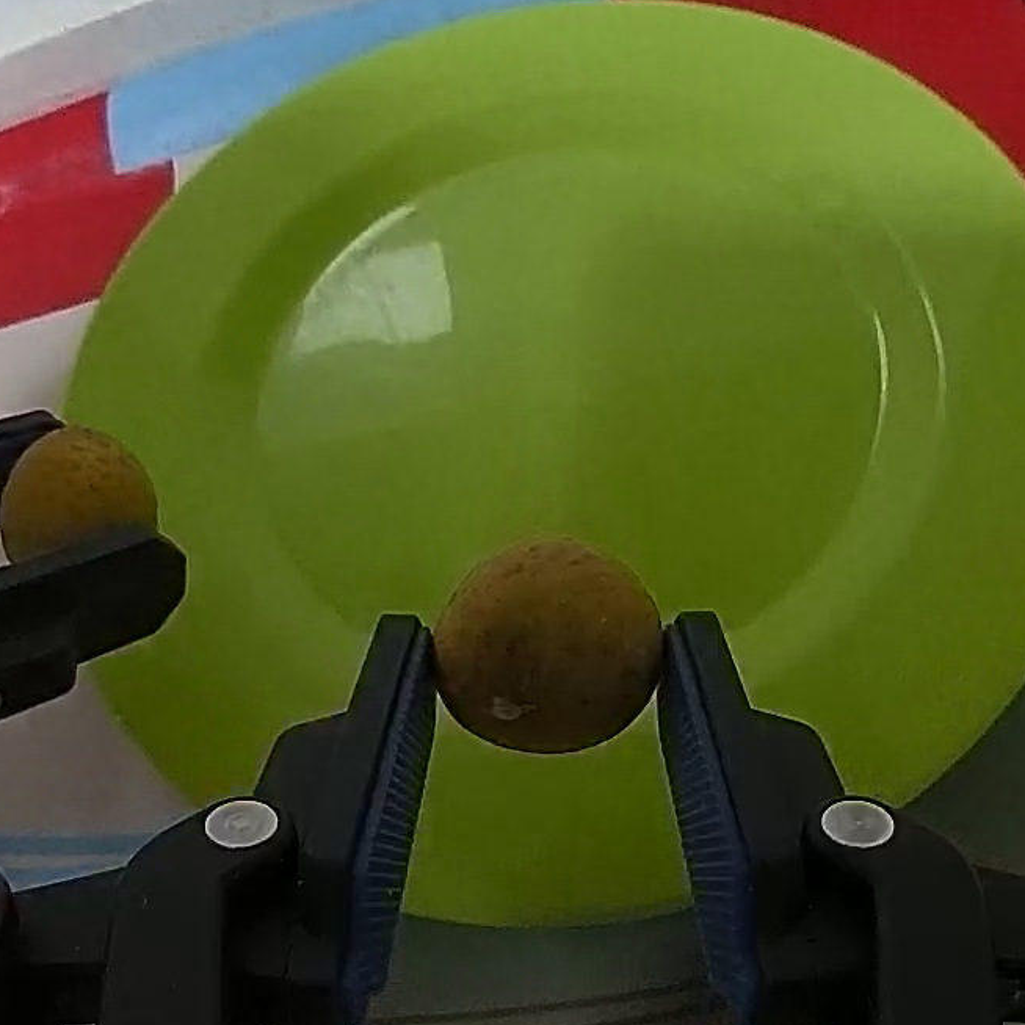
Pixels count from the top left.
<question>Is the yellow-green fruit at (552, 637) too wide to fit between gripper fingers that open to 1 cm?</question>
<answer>yes</answer>
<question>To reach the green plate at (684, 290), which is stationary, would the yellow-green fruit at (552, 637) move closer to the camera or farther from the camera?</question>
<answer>farther</answer>
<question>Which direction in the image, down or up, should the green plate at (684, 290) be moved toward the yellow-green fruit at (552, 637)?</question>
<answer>down</answer>
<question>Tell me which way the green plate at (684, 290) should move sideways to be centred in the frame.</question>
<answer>left</answer>
